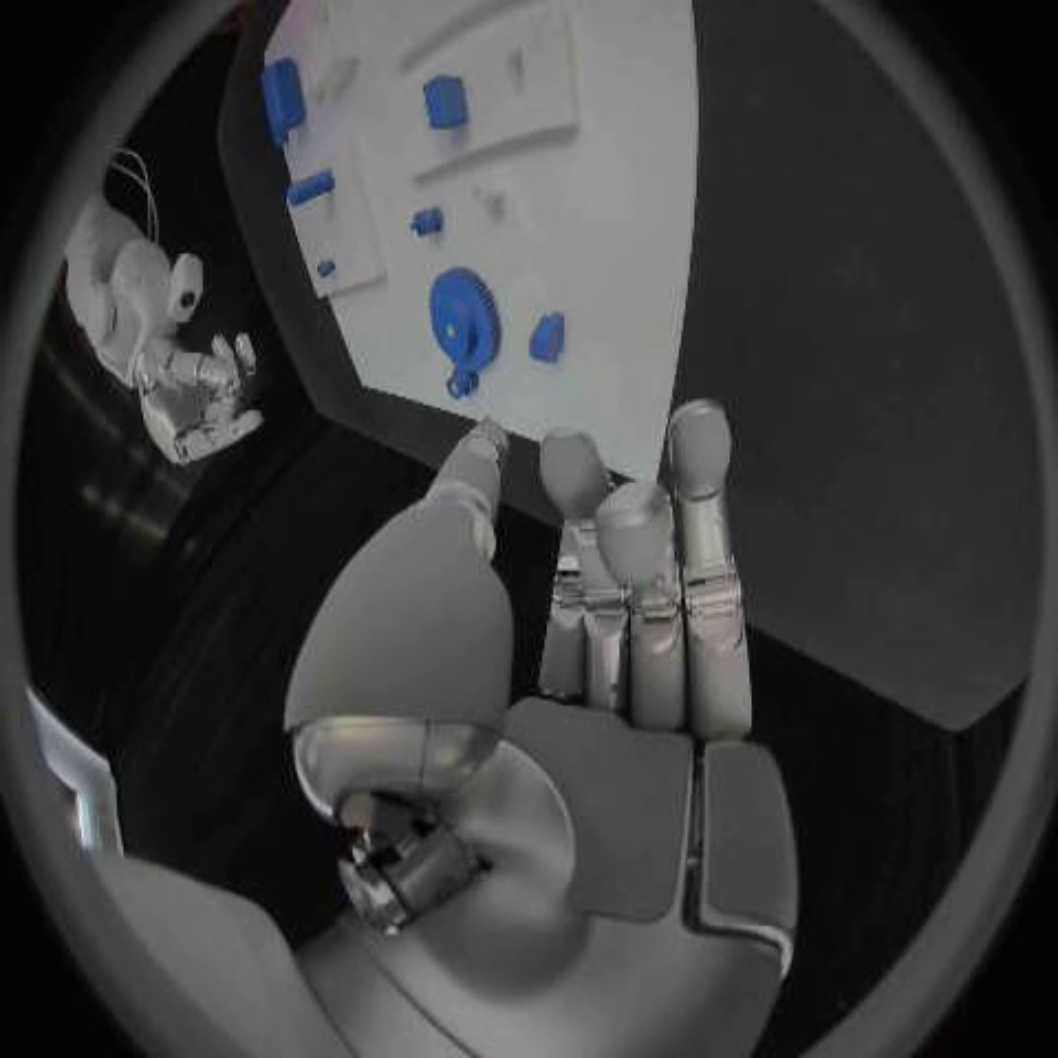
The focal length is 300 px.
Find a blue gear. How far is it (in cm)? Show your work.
Location: (463, 318)
Opposite edges: (452, 269), (477, 371)
Size in the image = √((477 - 452)² + (371 - 269)²) = 105 px
Real size ≈ 5.3 cm
Distance from the camera = focal length · real size / size in the image = 300 · 5.3 / 105 = 15.1 cm
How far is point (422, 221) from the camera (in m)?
0.125
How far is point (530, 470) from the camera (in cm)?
23.2
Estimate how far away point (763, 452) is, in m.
0.120
